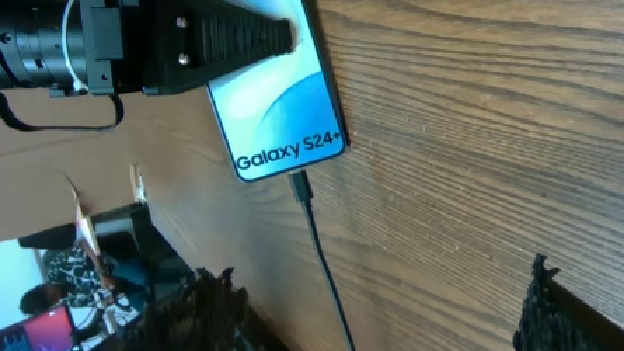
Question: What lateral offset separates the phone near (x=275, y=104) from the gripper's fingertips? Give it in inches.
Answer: 2.7 inches to the left, roughly.

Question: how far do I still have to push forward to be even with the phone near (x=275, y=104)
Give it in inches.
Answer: Approximately 8.0 inches.

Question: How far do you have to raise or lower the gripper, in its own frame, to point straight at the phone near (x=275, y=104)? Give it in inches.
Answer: Move the gripper 1.4 inches down.

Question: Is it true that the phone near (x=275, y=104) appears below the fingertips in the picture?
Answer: No.

